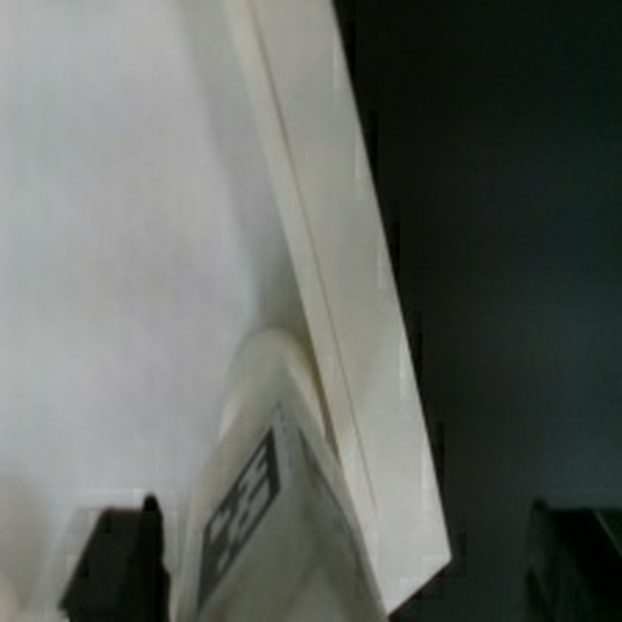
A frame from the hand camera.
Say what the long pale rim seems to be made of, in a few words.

Possibly painted wood or plastic.

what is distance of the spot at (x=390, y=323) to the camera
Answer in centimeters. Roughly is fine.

13 cm.

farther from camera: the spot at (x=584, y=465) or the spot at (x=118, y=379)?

The spot at (x=584, y=465).

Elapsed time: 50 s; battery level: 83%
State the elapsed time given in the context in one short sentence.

The elapsed time is 50 s.

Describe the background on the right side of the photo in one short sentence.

It is a plain, very dark area with little visible detail.

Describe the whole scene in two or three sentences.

A pale, flat panel with a raised straight rim fills the left side, and the area to the right is very dark. A whitish piece with a black-and-white square-patterned tag sits against the inside of the rim near the bottom. Dark gripper fingertips show at the lower left and lower right edges.

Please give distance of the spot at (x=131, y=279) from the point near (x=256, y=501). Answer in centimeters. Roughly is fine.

9 cm.

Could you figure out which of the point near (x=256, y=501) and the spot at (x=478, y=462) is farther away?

The spot at (x=478, y=462).

